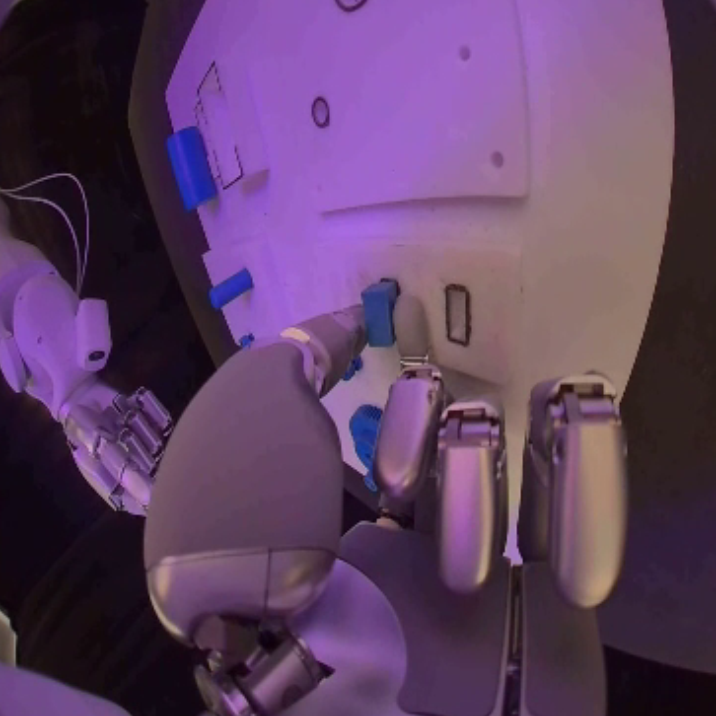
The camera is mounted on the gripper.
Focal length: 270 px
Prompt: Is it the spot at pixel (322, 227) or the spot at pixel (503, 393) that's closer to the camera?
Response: spot at pixel (503, 393)

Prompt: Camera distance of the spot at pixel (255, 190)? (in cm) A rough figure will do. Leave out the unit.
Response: 18

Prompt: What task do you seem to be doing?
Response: You seem to be placing a blue piece into a matching slot on a white board.

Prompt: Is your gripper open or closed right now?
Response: Your thumb and a finger are closed around a small blue block.

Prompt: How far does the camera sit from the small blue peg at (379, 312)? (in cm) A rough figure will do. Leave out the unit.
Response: 13

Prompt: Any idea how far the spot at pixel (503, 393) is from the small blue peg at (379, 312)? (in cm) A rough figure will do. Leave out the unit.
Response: 7

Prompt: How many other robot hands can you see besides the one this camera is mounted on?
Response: One other hand

